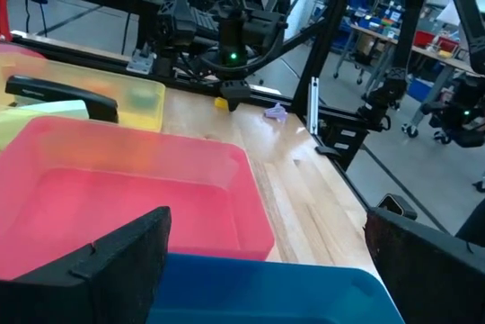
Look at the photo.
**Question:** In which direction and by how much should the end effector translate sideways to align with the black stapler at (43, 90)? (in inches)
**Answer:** Left by 11.6 in

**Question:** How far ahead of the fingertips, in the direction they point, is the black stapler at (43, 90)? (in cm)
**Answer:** 33.3 cm

